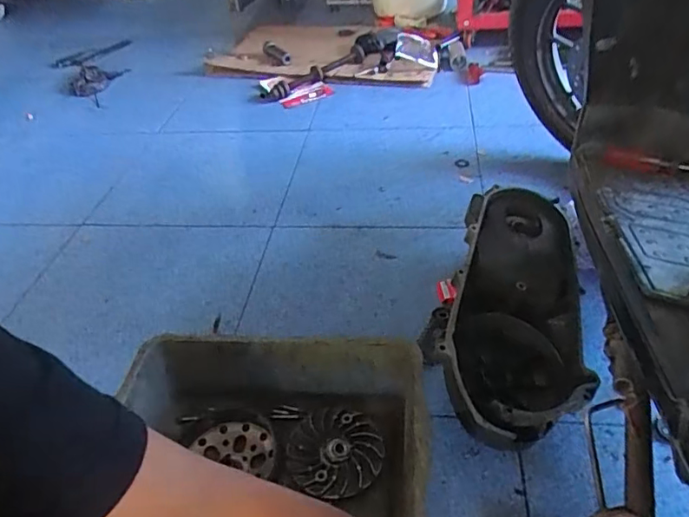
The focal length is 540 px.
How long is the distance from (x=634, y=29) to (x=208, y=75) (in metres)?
1.53

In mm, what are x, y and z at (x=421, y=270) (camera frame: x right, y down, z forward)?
(128, 20, 897)

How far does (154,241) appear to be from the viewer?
3.528 feet

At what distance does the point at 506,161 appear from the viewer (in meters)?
1.15

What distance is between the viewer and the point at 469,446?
643mm

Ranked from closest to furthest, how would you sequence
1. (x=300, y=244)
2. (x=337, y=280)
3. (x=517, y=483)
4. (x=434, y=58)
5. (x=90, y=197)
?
1. (x=517, y=483)
2. (x=337, y=280)
3. (x=300, y=244)
4. (x=90, y=197)
5. (x=434, y=58)

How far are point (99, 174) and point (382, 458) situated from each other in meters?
1.09

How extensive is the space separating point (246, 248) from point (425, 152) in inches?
18.79

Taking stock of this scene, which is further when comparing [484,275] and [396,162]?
[396,162]

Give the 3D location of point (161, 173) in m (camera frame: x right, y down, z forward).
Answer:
(-0.460, -0.213, 1.351)

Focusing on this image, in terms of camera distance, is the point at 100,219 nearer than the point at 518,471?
No

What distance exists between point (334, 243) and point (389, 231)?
10.5cm

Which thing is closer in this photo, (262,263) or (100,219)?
(262,263)

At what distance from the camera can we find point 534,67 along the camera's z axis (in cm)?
102.2

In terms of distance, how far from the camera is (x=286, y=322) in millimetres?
856

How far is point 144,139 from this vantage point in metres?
1.54

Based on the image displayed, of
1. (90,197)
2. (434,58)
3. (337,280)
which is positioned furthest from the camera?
(434,58)

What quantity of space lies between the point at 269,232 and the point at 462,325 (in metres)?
0.48

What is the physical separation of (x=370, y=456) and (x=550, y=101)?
77.6cm

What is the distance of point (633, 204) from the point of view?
0.51m

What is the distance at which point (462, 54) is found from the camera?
5.120ft

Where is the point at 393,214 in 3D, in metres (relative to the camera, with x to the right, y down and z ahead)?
(0.094, -0.084, 1.029)

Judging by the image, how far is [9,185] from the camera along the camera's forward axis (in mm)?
1428
